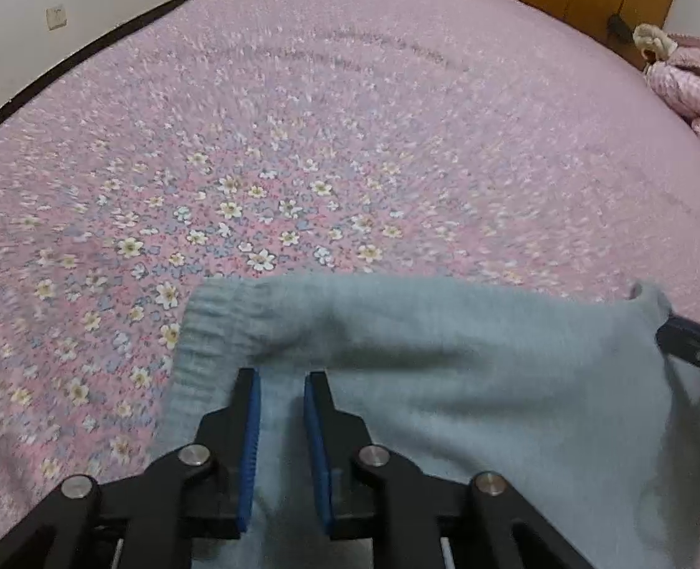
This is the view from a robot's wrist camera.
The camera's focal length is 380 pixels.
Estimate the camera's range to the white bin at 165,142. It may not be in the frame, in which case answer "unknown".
unknown
what is distance of the spot at 280,418 to the camera
11.5 cm.
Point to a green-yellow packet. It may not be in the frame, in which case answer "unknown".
unknown
Where in the image can you see the pink flowered bed? It may not be in the frame, in which case answer "unknown".
293,138
